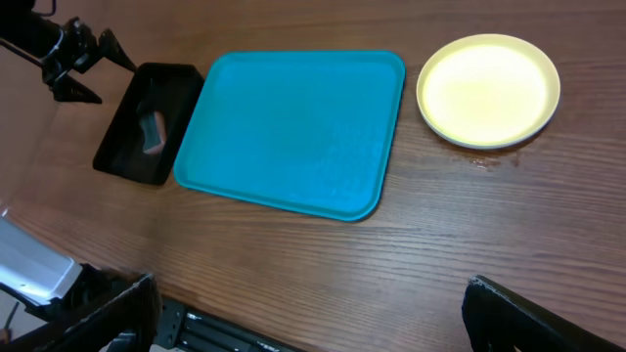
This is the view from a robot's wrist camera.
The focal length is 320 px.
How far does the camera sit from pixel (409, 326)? 0.412 m
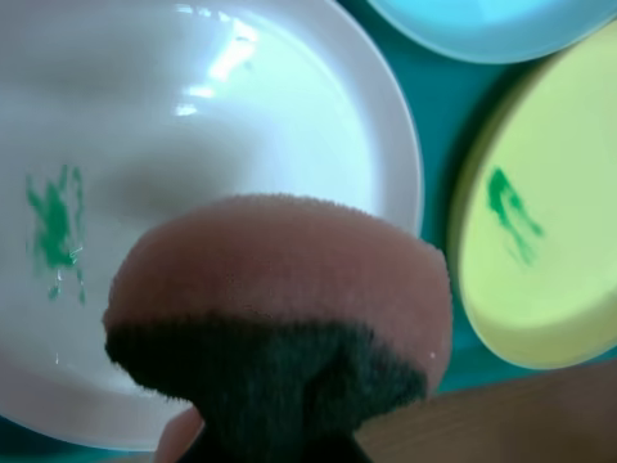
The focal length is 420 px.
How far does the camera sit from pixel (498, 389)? 0.282 m
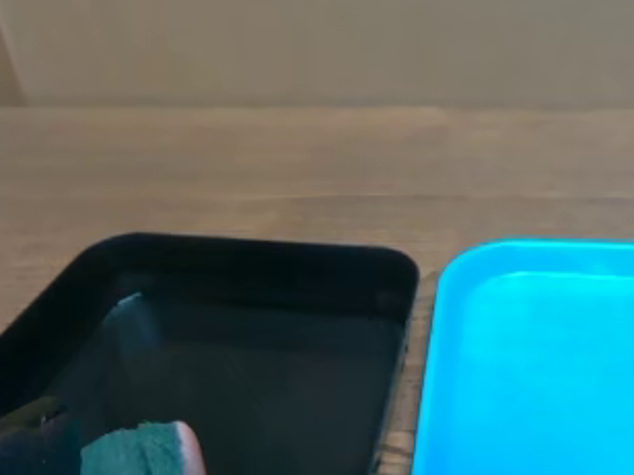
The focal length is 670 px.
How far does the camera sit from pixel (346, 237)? 0.436 m
